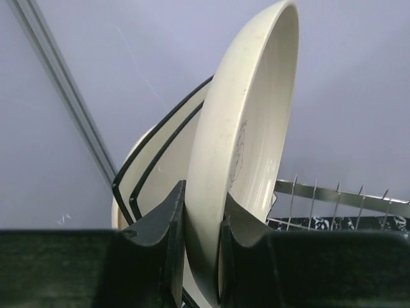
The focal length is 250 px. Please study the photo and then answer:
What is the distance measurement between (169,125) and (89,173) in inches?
18.25

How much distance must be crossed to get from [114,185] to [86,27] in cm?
42.5

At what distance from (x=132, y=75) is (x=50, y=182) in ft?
0.884

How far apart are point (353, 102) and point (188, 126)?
439 mm

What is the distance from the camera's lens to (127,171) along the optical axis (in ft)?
0.602

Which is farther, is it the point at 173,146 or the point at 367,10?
the point at 367,10

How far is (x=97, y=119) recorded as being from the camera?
0.600 meters

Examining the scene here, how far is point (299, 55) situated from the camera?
0.466 meters

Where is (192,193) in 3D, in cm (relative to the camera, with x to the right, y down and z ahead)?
(-0.5, 1.4, 9.6)

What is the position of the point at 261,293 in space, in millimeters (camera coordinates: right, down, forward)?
(11, 28, 50)

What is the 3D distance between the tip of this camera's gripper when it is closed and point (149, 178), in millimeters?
49

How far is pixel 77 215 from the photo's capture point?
0.558 metres

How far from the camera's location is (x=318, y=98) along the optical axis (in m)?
0.517

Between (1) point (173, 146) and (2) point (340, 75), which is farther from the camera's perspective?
(2) point (340, 75)

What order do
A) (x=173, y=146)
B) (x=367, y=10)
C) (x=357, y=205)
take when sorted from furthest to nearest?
(x=367, y=10) → (x=357, y=205) → (x=173, y=146)

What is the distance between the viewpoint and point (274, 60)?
18.8cm

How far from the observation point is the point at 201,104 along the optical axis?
25.2cm

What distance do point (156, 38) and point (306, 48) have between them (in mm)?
278

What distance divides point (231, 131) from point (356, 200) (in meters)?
0.349

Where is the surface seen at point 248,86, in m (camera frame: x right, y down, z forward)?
(0.015, -0.025, 0.090)

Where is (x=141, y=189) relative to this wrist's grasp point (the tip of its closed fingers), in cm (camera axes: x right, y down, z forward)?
(-4.1, 0.3, 2.0)

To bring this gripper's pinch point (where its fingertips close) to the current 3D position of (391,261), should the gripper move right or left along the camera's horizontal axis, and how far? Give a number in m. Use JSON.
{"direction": "right", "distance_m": 0.026}

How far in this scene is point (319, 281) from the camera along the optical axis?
0.030 meters

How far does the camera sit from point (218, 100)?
0.094m

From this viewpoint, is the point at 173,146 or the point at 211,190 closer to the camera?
the point at 211,190

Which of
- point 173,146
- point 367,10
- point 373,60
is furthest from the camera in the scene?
point 373,60

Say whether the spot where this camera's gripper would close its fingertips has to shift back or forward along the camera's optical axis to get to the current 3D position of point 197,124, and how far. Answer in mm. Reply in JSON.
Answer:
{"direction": "forward", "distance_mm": 95}
